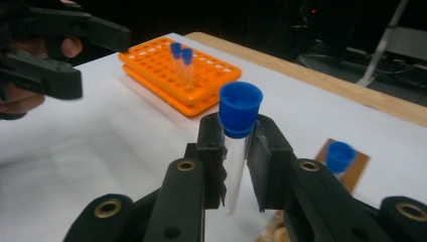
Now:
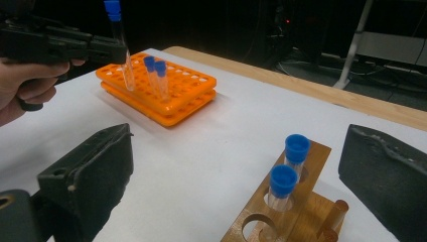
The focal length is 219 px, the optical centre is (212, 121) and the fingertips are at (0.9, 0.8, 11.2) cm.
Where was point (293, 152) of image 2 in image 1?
[335, 161]
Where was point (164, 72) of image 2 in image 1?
[191, 60]
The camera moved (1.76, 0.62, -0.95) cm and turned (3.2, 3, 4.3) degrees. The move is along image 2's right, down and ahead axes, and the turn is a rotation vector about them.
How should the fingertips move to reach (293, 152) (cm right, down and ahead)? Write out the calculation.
Match in image 1: (335, 161)
Lens distortion: small
Without the rotation = (335, 161) rotated by (-3.2, -3, -4.3) degrees = (325, 164)
Shift in x = 325 - 293 = 32 px
Pixels from centre = 325 - 212 = 113 px
Depth = (focal length * move right - pixels from centre * move ahead) / shift = (219 * 1.76 - 113 * (-0.95)) / 32 = (385.44 - (-107.35)) / 32 = 492.79 / 32 = 15.4 cm
Right of the camera = (x - centre x) * depth / focal length = (293 - 212) * 15.4 / 219 = 5.7 cm
Down from the camera = (y - centre y) * depth / focal length = (152 - 121) * 15.4 / 219 = 2.2 cm
From the fingertips = (right, down, depth) - fingertips = (5.7, 2.2, 15.4) - (0.9, 0.8, 11.2) = (4.8, 1.4, 4.2) cm
Between the fingers? no
